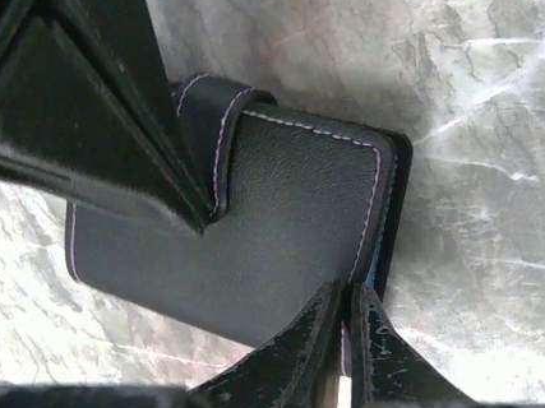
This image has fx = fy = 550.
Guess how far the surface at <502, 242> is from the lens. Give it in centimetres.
around 14.6 centimetres
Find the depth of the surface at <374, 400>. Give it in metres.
around 0.071 metres
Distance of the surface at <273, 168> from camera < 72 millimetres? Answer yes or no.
no
